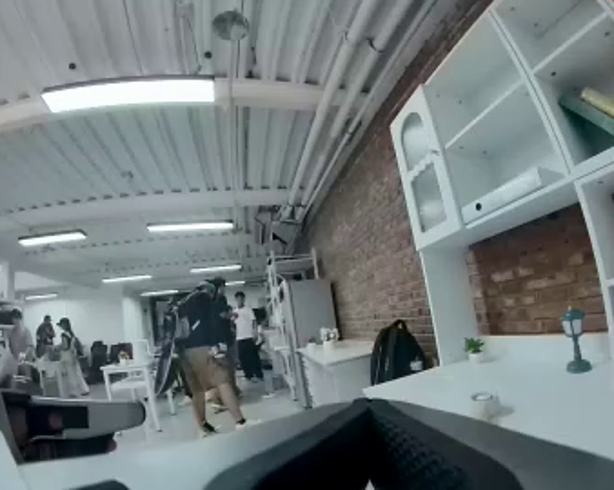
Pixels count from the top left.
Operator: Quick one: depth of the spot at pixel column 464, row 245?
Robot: 112.8cm
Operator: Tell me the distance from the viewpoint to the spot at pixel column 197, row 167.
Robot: 341.5cm
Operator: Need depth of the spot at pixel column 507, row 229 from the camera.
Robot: 89.4cm
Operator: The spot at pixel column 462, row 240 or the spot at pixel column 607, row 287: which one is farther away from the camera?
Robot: the spot at pixel column 462, row 240
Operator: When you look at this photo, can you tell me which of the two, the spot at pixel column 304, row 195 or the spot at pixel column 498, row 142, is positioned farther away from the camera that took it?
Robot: the spot at pixel column 304, row 195
